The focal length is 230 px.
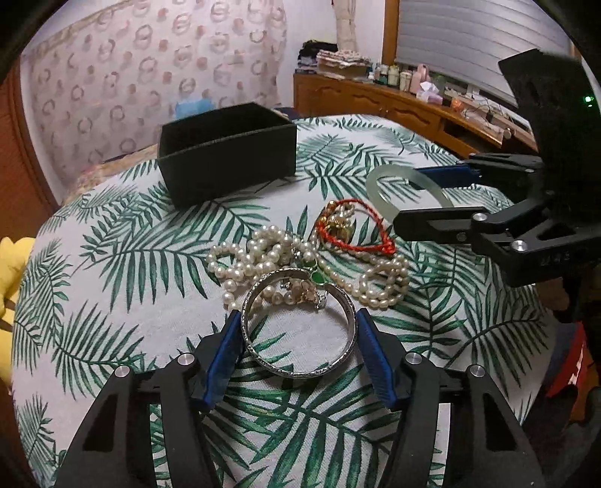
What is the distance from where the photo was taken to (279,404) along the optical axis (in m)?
0.101

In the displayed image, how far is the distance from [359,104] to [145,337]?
1.728 m

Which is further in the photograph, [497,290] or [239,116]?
[239,116]

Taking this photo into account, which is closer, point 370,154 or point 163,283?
point 163,283

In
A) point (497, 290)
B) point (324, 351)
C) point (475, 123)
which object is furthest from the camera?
point (475, 123)

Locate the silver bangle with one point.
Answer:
[299, 322]

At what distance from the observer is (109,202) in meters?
0.212

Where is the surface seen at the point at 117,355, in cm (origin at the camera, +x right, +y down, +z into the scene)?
(-12.0, 6.6, 10.6)

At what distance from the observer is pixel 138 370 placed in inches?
4.05

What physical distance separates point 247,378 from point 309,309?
0.055m

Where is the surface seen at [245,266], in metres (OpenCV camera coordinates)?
(-0.034, 0.007, 0.142)

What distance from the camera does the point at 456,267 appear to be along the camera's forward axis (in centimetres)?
16.1

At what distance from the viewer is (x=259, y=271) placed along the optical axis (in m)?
0.142

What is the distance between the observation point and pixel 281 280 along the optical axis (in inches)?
5.59

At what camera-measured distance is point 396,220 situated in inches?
4.69

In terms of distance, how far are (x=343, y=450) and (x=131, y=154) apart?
1552 mm

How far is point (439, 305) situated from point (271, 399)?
125mm

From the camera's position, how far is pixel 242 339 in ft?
0.377
